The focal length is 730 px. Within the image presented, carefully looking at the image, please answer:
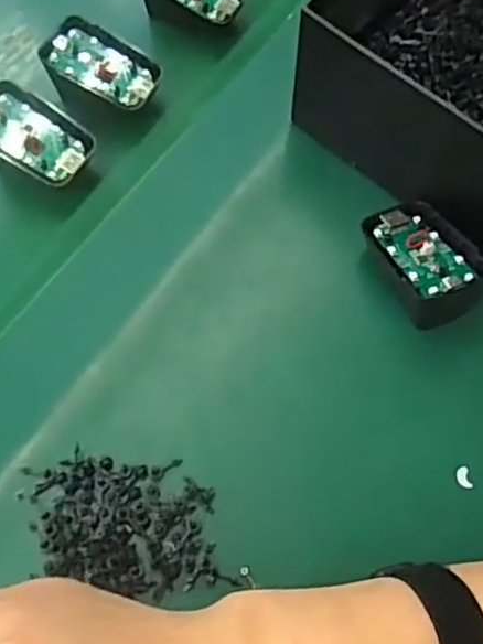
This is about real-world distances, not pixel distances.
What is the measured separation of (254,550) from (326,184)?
0.212 meters

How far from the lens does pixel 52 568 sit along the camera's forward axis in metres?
0.337

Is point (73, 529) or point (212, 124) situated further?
point (212, 124)

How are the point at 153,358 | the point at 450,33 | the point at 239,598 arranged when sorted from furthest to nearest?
the point at 450,33 → the point at 153,358 → the point at 239,598

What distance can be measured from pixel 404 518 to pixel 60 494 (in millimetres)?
165

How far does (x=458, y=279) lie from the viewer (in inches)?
14.42

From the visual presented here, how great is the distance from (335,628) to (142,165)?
0.294m

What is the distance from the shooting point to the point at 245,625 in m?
0.256

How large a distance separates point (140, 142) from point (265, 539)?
0.828 feet

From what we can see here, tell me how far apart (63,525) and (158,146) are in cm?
23.4

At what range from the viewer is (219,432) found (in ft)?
1.218

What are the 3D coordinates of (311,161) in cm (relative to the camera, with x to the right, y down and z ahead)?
(4.2, -9.7, 43.5)

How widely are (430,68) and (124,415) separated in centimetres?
26.0

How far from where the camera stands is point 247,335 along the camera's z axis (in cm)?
39.2

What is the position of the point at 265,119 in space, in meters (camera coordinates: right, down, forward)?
(0.015, -0.128, 0.455)

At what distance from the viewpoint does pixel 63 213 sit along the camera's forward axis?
1.425 ft

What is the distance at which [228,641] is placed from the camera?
0.818 feet

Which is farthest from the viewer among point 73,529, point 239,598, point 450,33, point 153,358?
point 450,33

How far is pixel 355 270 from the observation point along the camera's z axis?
0.405 m

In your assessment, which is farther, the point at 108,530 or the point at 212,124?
the point at 212,124

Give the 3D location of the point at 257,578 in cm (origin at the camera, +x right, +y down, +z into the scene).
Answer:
(0.8, 11.8, 33.9)

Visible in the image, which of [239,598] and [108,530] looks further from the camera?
[108,530]

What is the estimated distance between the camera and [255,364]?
38.7 centimetres
